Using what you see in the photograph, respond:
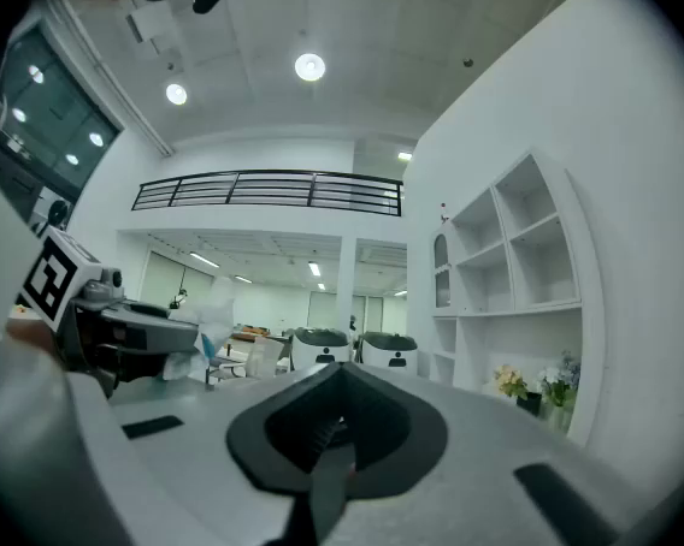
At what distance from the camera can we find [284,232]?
2.72 meters

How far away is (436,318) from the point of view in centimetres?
121.4

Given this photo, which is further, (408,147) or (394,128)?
(408,147)

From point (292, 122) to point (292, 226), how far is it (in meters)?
2.63

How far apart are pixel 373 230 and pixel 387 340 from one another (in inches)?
65.46

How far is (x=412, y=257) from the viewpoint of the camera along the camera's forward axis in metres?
2.38

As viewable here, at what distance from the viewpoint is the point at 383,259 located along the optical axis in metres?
3.71

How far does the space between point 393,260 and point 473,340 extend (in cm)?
284.9

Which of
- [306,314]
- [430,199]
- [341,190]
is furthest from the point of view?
[306,314]

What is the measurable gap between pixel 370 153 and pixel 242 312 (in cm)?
690.9

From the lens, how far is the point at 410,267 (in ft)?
8.02

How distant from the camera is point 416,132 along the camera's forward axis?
309.3cm

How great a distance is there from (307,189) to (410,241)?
1.96 metres

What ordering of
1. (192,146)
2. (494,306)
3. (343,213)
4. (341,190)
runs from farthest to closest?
1. (192,146)
2. (341,190)
3. (343,213)
4. (494,306)

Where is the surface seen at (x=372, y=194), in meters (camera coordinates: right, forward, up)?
(0.540, 3.032, 1.390)

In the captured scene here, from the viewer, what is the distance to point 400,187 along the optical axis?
10.277 feet

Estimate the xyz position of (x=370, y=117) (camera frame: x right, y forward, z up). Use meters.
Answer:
(0.593, 3.113, 3.280)

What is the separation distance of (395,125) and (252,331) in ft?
25.63

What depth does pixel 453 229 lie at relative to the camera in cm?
111.3

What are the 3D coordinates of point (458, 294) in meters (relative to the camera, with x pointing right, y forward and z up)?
(0.717, 1.009, -0.130)

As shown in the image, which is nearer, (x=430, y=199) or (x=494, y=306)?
(x=494, y=306)

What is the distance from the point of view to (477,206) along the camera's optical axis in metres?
0.91
